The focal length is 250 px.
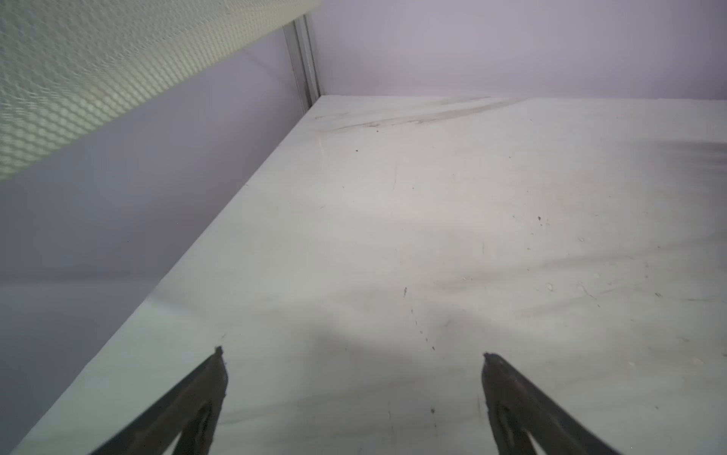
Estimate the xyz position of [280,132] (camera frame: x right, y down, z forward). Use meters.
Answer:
(-0.116, -0.128, 0.383)

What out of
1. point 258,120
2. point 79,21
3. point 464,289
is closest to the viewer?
point 79,21

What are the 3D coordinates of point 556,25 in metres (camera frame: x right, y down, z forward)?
(0.242, -0.226, 0.310)

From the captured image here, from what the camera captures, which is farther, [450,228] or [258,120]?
[258,120]

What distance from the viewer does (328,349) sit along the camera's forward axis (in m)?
0.164

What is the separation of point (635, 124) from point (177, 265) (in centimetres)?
48.6

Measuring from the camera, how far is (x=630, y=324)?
15.1cm

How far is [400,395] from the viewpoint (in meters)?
0.143

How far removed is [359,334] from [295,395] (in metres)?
0.049

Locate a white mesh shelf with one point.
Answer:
(78,78)

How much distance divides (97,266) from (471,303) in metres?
0.281

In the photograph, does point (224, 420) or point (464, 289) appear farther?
point (464, 289)

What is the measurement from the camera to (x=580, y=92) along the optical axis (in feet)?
1.121

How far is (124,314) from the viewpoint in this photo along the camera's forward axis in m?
0.214

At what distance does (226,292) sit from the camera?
20.5 cm

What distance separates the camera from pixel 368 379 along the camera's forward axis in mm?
150

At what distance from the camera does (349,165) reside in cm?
29.7

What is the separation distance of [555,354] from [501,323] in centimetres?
2.9
